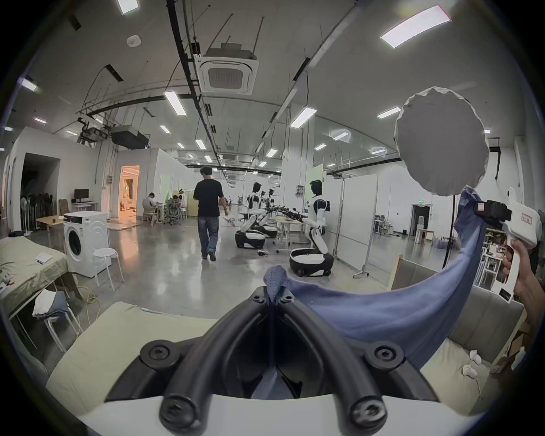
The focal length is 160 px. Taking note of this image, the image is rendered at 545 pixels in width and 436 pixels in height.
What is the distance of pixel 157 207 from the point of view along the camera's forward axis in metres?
5.219

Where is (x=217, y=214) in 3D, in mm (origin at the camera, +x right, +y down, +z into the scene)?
(-1065, -82, 2956)

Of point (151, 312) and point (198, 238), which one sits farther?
point (198, 238)

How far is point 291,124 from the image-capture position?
13.835ft

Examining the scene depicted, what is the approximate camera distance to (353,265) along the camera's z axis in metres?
2.824

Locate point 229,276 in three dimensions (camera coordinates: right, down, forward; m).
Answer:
(-0.685, 0.917, 2.405)

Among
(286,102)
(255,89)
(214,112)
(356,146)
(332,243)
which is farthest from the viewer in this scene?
(356,146)

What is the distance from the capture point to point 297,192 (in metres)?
6.167

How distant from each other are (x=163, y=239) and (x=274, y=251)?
3.086 meters

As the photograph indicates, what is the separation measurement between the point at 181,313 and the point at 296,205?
5.335 meters

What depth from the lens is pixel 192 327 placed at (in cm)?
65.2

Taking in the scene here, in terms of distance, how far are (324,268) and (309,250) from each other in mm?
439

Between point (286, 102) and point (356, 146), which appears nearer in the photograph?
point (286, 102)

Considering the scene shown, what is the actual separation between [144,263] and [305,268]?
9.308 feet

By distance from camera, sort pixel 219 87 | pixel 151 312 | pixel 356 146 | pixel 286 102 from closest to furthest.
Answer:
1. pixel 151 312
2. pixel 219 87
3. pixel 286 102
4. pixel 356 146

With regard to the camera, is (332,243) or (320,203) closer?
(320,203)

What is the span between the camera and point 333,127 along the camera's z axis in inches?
266.16

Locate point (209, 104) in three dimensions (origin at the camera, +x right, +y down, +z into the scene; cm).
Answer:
(-276.7, -500.5, 551.6)

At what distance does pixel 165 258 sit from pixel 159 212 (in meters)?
3.785

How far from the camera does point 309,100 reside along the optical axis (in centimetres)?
509.9

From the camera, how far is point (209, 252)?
115.11 inches

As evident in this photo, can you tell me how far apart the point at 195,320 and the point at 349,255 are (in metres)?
3.003

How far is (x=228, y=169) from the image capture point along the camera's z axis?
24.764ft
